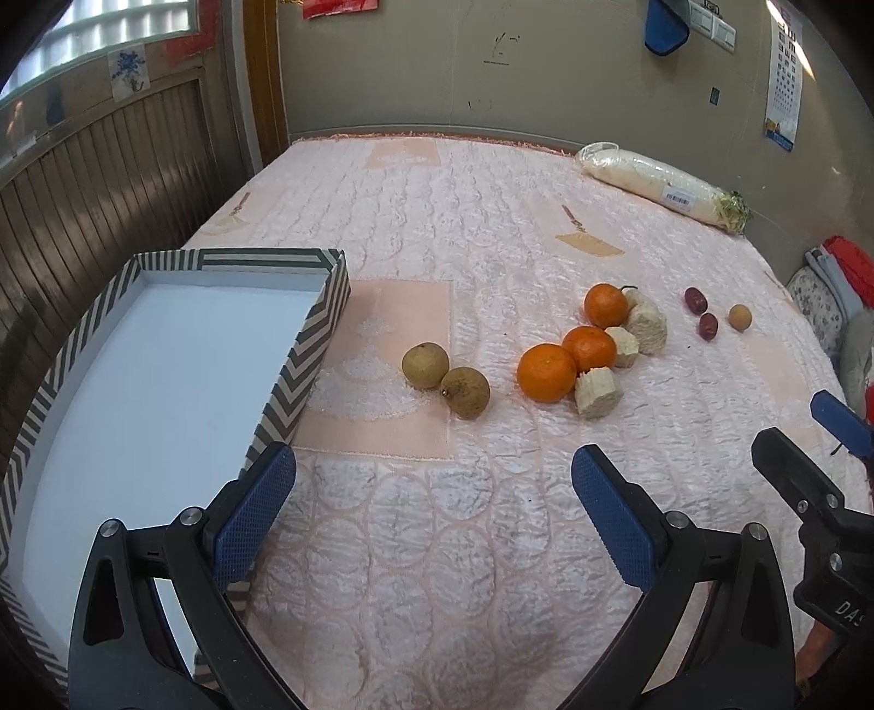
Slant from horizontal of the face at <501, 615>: 0 deg
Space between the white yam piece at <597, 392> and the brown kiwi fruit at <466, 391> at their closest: 4.9 centimetres
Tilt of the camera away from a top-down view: 39 deg
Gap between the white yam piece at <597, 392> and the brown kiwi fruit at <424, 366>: 7.0 centimetres
